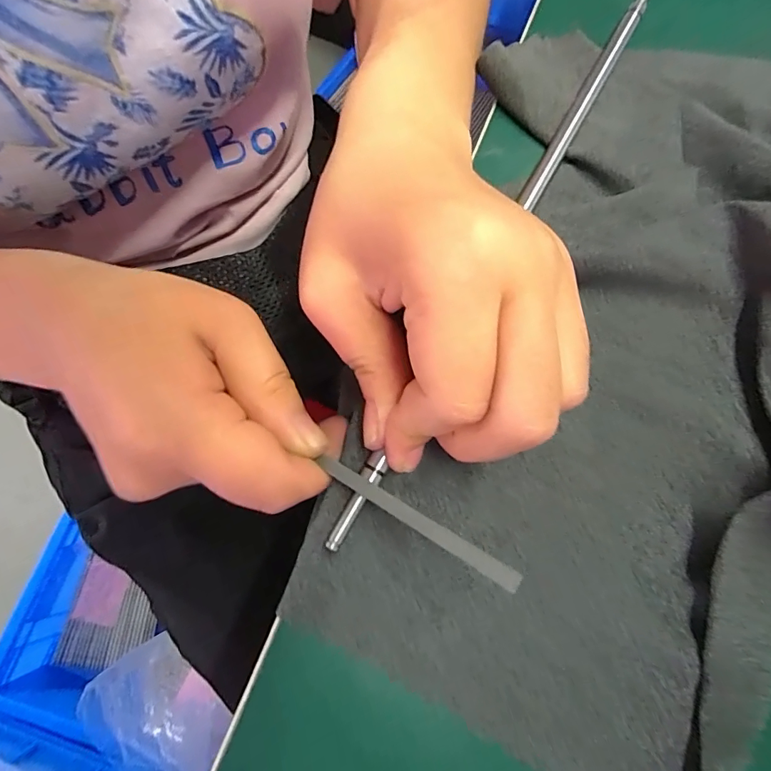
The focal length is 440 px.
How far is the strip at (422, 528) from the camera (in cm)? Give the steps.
Edge pixels: (318, 458), (519, 585)
Physical size ≈ 6.9 cm
Size in pixels = √((519 − 318)² + (585 − 458)²) = 238 px
Distance = focal length × physical size / size in pixels = 440 × 6.9 / 238 = 12.8 cm
